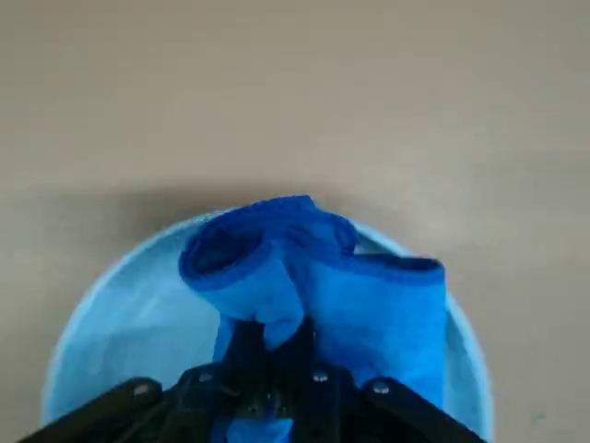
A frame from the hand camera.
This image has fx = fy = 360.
Q: Estimate depth: the blue cloth @ (318, 268).
A: approximately 12.8 cm
Q: What's the depth of the point at (167, 237) in this frame?
A: approximately 15.6 cm
Q: Is the point at (345, 230) nearer the camera than the point at (538, 357) is? (yes/no)
A: yes
Q: Depth of the point at (102, 136) from the viewer?
A: approximately 18.0 cm
